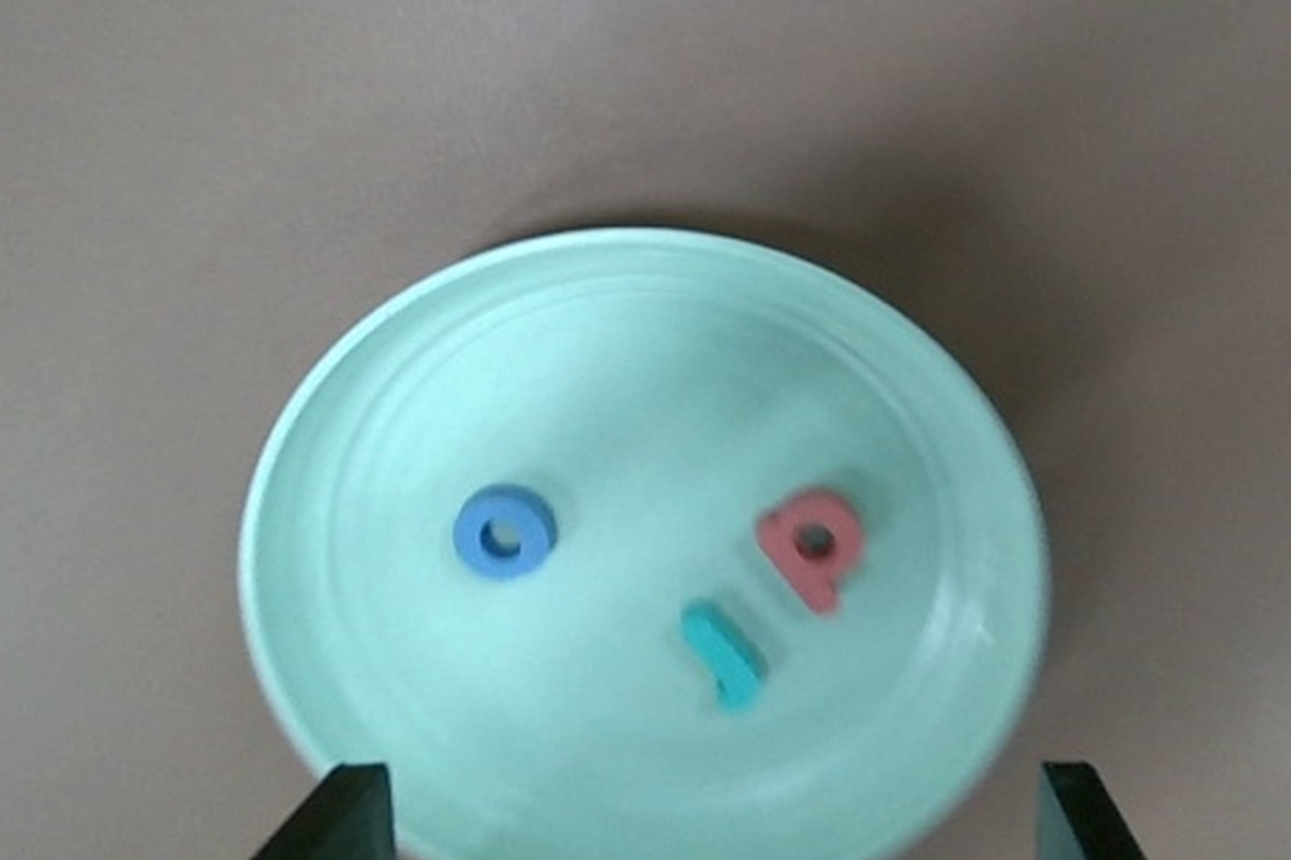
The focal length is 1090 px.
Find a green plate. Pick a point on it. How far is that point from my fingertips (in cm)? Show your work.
Where the fingertips would meet: pixel (719, 786), depth ≈ 16.4 cm
Green plate: pixel (386, 420), depth ≈ 26.7 cm
Ahead = object depth - fingertip depth = 26.7 - 16.4 = 10.3 cm
Right of the fingertips ≈ -8.8 cm
Down from the fingertips ≈ -5.1 cm
Distance = sqrt(ahead^2 + right^2 + down^2) = sqrt(10.3^2 + (-8.8)^2 + (-5.1)^2) = 14.5 cm
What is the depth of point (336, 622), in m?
0.283
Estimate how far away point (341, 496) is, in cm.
27.3
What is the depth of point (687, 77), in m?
0.252
